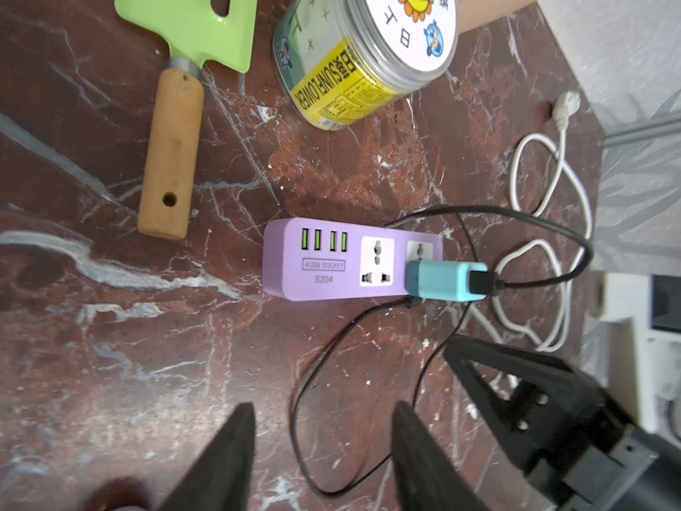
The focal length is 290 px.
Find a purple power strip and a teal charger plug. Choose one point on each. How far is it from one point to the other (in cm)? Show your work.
Purple power strip: pixel (324, 259), depth ≈ 18.7 cm
Teal charger plug: pixel (434, 279), depth ≈ 20.8 cm
Gap across the image ≈ 8.2 cm
Depth gap = 20.8 - 18.7 = 2.1 cm
Total distance = √(gap across the image² + depth gap²) = √(8.2² + 2.1²) = 8.5 cm
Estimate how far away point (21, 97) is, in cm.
12.9
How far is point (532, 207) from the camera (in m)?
0.435
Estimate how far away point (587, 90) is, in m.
0.584
